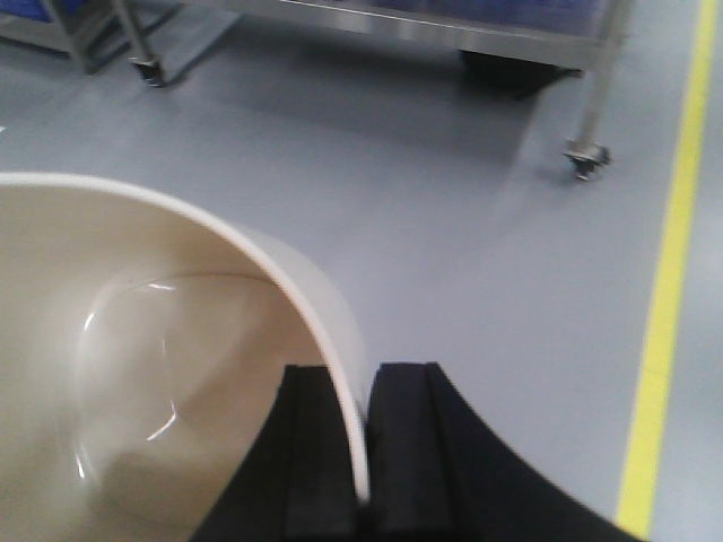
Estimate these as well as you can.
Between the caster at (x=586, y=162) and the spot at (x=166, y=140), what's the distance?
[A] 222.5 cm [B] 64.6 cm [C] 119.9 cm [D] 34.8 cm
C
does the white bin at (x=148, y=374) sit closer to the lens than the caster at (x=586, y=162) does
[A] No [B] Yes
B
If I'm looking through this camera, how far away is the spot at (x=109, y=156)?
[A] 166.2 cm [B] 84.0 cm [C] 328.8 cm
A
